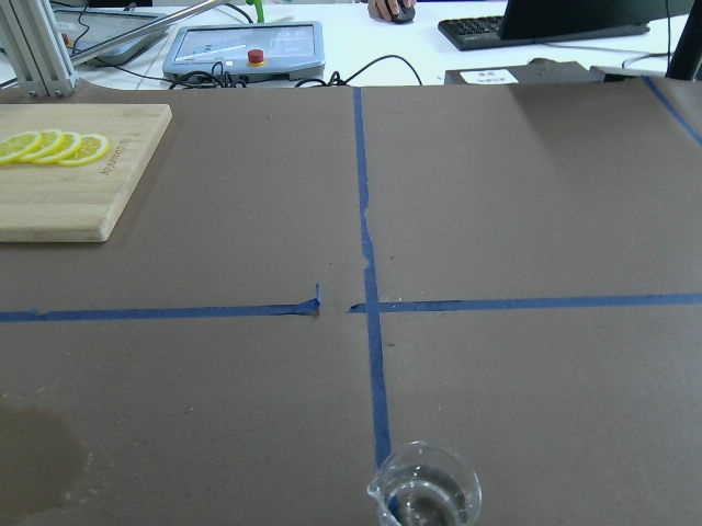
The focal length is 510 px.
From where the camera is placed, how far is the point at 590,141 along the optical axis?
593 millimetres

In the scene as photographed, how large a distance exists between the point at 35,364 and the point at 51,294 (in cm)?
7.1

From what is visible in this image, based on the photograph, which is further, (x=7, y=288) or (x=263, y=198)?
(x=263, y=198)

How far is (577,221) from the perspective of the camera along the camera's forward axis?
487 mm

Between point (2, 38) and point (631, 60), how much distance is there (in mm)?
1066

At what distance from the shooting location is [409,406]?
343mm

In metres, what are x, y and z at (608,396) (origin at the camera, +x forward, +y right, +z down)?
(0.349, 0.176, 0.093)

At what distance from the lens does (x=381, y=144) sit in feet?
1.935

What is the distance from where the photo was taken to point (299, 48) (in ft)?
3.210

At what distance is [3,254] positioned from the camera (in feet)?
1.477

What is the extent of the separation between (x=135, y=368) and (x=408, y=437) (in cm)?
19.9

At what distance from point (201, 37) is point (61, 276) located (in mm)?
756

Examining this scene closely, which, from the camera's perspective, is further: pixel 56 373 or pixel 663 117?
pixel 663 117

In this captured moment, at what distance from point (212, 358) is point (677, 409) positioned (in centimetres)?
32.5

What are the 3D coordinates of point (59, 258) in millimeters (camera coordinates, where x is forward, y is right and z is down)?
(447, -258, -3)

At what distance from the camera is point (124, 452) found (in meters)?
0.318

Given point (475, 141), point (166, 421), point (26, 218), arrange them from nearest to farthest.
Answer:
point (166, 421), point (26, 218), point (475, 141)

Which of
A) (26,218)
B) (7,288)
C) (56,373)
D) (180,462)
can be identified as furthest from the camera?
(26,218)

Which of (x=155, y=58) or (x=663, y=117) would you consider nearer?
(x=663, y=117)

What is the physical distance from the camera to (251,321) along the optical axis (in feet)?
1.300

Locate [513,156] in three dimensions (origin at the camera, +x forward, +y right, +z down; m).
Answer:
(0.571, 0.182, -0.119)

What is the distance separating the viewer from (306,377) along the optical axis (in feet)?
1.178

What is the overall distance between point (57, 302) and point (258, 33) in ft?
2.657
